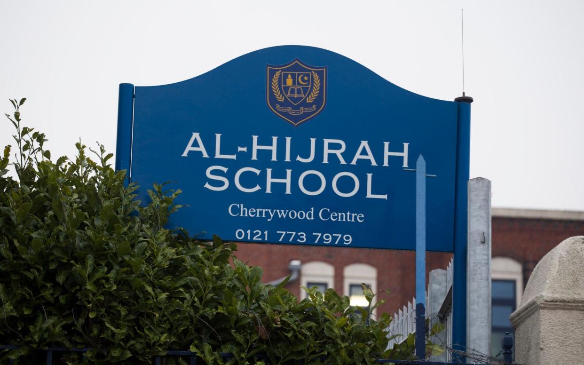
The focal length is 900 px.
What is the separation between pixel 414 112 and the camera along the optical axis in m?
6.17

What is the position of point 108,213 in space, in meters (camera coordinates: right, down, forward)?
(-1.01, 0.17, 4.95)

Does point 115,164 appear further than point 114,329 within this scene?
Yes

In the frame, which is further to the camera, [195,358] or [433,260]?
[433,260]

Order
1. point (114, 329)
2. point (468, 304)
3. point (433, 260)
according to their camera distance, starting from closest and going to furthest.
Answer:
1. point (114, 329)
2. point (468, 304)
3. point (433, 260)

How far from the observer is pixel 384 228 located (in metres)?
5.98

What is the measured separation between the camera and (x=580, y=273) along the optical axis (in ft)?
15.8

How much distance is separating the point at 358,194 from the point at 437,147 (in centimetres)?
64

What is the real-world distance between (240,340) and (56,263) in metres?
1.06

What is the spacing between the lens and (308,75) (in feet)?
20.3

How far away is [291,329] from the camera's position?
481 centimetres

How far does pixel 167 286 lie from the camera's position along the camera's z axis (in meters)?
4.88

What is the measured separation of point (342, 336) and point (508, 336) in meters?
0.90

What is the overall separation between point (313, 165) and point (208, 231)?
33.0 inches

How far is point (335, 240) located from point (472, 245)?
902mm

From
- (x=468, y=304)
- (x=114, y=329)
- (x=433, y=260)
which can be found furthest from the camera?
(x=433, y=260)

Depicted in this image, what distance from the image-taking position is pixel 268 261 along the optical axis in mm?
28688

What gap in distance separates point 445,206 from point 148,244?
2075mm

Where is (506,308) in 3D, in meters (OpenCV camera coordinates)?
(6.70, 3.93, 28.05)

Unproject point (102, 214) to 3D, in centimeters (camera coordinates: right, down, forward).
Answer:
(-104, 18, 495)

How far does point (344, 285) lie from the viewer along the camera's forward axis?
94.6 ft

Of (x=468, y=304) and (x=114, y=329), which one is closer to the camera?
(x=114, y=329)

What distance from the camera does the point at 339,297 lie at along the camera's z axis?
5016 mm
